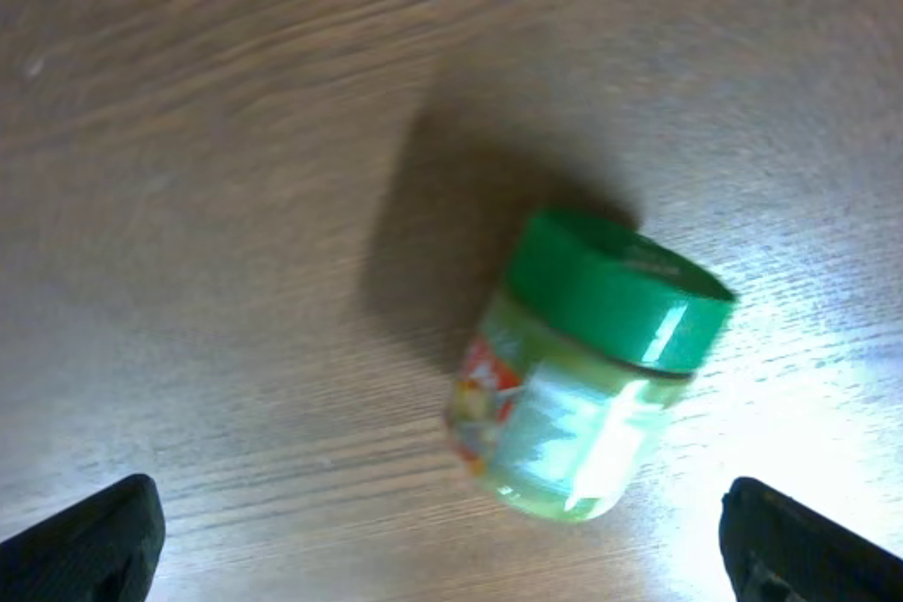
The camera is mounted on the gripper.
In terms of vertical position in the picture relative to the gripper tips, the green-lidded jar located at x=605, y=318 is further up.
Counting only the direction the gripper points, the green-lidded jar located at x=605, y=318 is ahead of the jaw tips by 5.8 cm.
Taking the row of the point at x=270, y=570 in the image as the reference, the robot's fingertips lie above it.
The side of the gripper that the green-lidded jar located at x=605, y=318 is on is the right.
